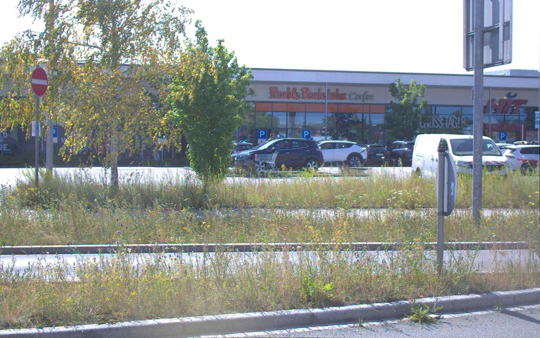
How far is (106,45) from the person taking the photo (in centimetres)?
2192

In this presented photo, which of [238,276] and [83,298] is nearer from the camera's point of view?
[83,298]

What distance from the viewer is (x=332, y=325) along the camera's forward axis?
7.49m

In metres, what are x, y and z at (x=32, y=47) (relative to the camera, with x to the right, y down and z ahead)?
(-5.01, -2.50, 20.46)

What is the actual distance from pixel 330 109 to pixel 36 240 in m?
58.6

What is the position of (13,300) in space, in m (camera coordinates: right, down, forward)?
(-1.93, 1.01, 7.30)

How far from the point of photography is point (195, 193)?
62.2ft

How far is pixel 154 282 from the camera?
7.76 meters

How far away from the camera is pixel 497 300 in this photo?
327 inches

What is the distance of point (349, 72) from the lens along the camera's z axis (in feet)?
218

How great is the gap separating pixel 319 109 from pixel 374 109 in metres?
4.37

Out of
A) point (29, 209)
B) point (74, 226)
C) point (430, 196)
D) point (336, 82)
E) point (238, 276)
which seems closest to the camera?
point (238, 276)

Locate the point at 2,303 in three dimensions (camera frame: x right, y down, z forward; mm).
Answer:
(-2052, 1056, 7438)

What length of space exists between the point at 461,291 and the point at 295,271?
1.51 metres

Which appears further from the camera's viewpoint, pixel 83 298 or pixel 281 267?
pixel 281 267

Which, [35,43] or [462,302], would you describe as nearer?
[462,302]

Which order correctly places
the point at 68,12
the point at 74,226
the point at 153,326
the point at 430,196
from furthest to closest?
the point at 68,12, the point at 430,196, the point at 74,226, the point at 153,326

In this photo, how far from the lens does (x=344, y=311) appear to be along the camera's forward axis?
7667 millimetres

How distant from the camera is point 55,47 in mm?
20587

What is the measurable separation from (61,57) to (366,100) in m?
51.2

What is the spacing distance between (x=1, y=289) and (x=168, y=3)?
1435 cm

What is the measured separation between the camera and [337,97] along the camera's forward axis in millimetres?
71034

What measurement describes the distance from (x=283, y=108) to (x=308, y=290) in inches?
2449
